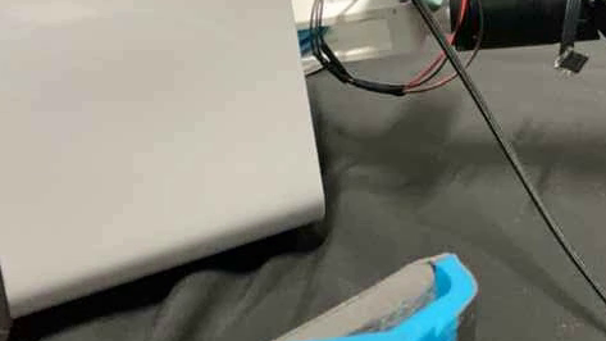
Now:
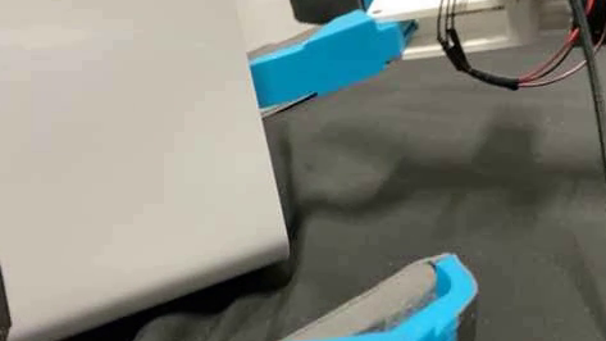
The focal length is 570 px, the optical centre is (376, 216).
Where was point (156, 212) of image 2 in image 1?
[195, 165]
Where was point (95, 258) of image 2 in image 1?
[133, 210]
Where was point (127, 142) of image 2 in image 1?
[168, 92]
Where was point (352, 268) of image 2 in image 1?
[387, 232]
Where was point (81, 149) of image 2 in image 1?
[121, 96]
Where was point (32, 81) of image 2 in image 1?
[74, 22]
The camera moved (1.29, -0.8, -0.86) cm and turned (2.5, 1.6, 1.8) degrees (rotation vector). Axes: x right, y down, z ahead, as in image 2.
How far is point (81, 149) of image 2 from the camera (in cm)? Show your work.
Same point in image 1: (121, 96)
Lens distortion: small
Without the rotation = (121, 96) rotated by (-2.5, -1.6, -1.8) degrees = (100, 129)
Parallax in y = 129 - 149 = -20 px
Pixels from centre = 129 - 216 = -87 px
Depth = (focal length * move down - pixels from centre * move ahead) / parallax = (570 * (-0.8) - (-87) * (-0.86)) / (-20) = (-456 - 74.82) / (-20) = -530.82 / (-20) = 26.5 cm
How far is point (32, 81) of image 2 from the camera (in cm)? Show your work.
Same point in image 1: (74, 22)
Lens distortion: too large to triangulate
Depth: about 25.0 cm
